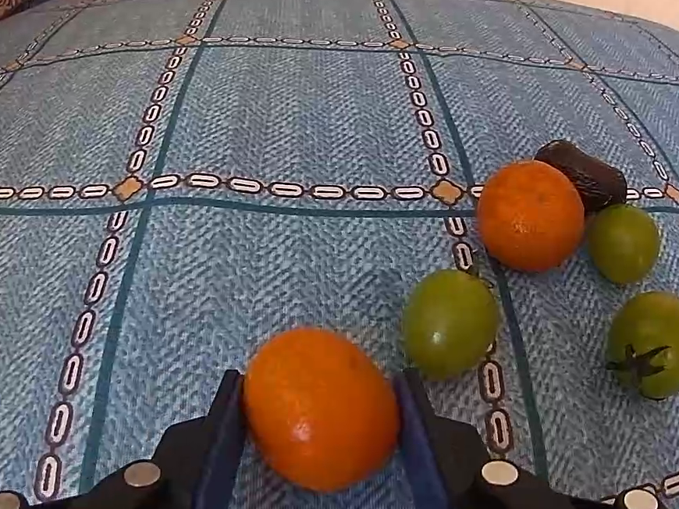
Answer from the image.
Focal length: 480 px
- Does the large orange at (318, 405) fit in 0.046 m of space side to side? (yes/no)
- yes
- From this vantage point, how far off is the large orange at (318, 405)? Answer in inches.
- 4 in
